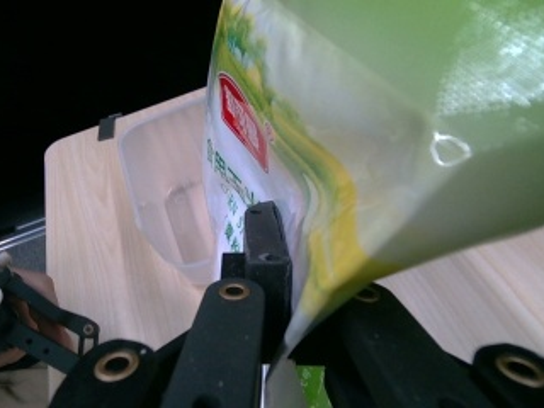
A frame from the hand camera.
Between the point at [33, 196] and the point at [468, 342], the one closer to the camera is the point at [468, 342].
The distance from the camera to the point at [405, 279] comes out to 31.7cm.
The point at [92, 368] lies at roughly 5.3cm from the camera.
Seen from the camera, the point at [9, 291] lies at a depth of 18.7cm.
